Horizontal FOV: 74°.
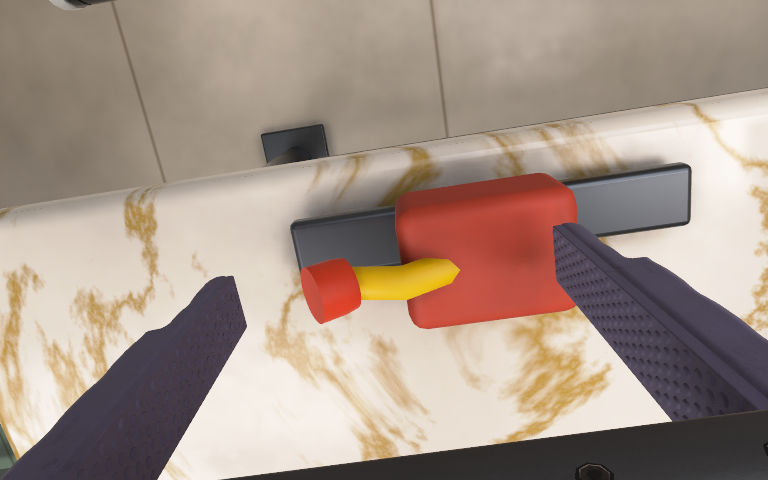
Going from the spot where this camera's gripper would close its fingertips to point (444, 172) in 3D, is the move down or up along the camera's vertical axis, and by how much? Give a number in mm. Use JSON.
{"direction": "up", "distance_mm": 54}

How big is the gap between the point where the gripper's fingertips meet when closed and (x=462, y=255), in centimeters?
3.5

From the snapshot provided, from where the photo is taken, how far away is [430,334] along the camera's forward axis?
32.3 cm

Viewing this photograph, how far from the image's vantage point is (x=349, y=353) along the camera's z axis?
0.329 meters

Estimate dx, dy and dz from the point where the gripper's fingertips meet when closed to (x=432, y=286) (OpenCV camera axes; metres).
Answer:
(0.017, 0.005, 0.014)

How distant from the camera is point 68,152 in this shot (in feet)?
3.474

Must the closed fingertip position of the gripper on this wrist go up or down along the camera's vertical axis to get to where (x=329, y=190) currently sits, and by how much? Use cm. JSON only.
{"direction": "up", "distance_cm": 4.4}

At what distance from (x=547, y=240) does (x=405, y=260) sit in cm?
6.2

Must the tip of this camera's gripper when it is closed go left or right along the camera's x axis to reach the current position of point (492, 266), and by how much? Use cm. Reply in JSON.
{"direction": "right", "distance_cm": 4.4}

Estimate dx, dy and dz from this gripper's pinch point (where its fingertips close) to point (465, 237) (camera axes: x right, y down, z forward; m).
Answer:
(0.031, -0.017, 0.013)

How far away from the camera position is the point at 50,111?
1.034 metres

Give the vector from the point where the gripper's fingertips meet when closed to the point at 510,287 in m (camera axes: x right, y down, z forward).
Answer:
(0.052, 0.006, 0.020)

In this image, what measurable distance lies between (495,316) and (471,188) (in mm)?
60

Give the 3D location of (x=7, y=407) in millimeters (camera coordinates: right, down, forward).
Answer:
(-257, 114, 347)

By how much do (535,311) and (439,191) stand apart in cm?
7.1

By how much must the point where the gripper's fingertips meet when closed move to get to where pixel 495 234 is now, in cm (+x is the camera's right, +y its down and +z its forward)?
(4.4, -1.8, 1.2)

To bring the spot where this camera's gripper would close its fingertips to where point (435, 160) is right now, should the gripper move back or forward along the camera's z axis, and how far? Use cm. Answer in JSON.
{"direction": "forward", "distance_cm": 8.3}

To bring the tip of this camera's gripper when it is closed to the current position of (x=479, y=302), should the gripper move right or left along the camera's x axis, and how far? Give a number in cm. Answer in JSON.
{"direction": "right", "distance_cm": 3.9}

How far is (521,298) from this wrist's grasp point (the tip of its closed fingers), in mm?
62

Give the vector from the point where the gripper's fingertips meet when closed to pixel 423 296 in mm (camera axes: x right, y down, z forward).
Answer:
(14, 10, 22)
